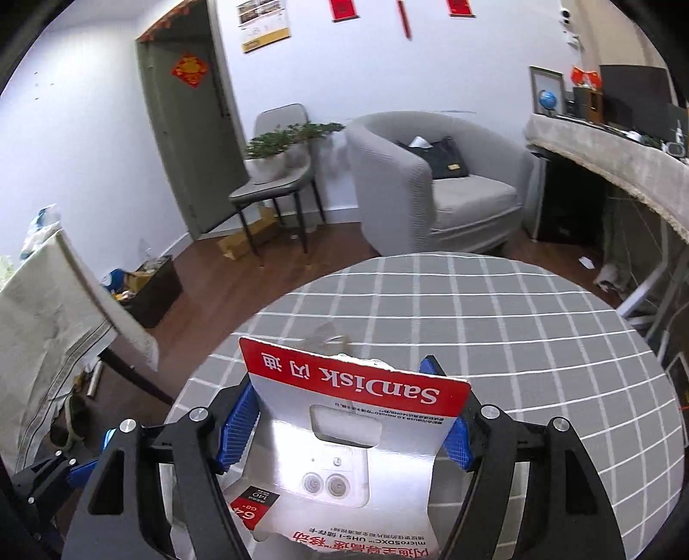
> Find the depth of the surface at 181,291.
1.41 m
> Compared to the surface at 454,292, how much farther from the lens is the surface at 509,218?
0.67 m
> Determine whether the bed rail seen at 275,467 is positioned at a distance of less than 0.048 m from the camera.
This photo doesn't show any bed rail.
